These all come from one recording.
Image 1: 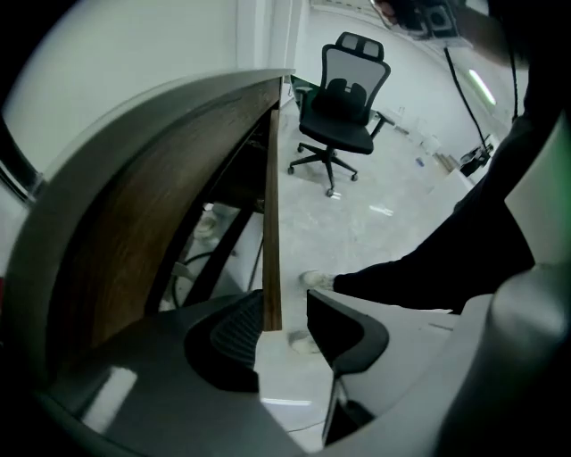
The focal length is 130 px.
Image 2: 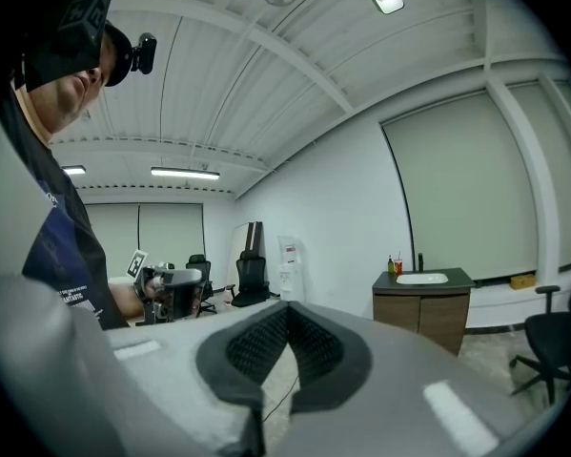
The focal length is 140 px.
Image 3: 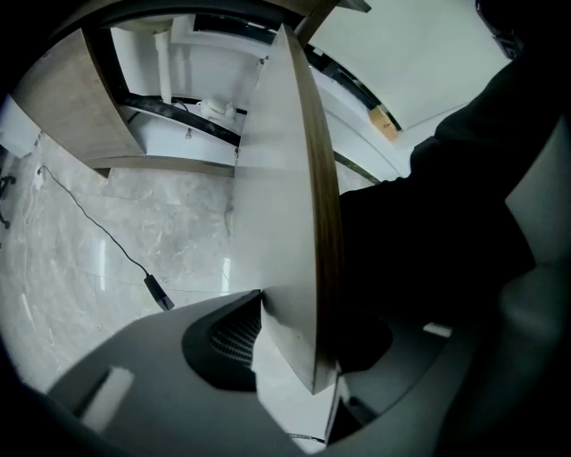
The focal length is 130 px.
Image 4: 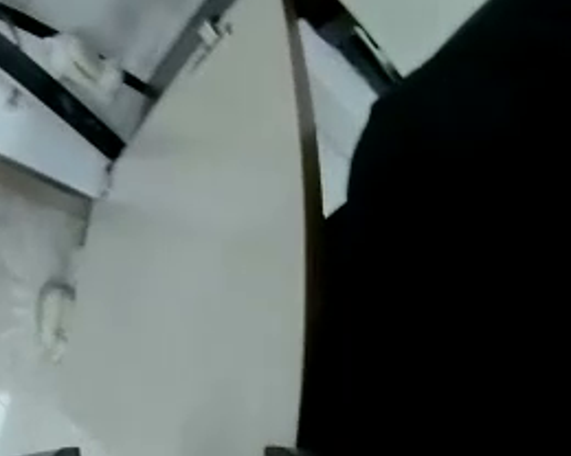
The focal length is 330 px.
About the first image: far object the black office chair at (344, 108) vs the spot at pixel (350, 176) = spot at pixel (350, 176)
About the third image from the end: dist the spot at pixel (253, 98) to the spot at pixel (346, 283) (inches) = 100.5
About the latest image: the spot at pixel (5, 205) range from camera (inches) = 21.3
